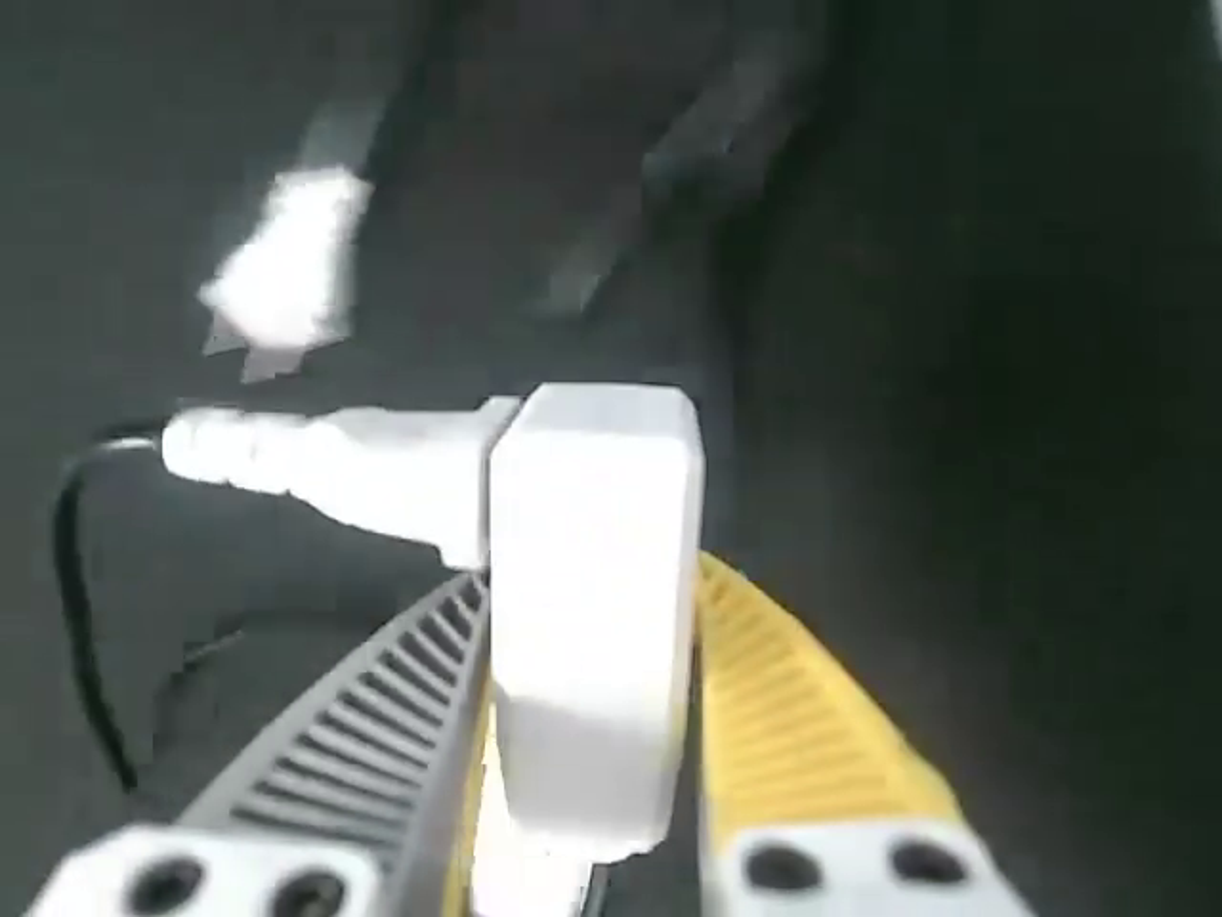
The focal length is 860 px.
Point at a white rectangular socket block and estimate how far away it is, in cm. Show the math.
Position in the image: (596, 486)
Endpoints: (493, 620), (691, 625)
Span in the image = sqrt((691 - 493)^2 + (625 - 620)^2) = 198 px
True span: about 2.6 cm
Distance from the camera = focal length * true span / span in the image = 860 * 2.6 / 198 = 11.3 cm
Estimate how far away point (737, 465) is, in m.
0.201
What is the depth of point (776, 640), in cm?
11.6
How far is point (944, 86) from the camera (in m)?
0.174
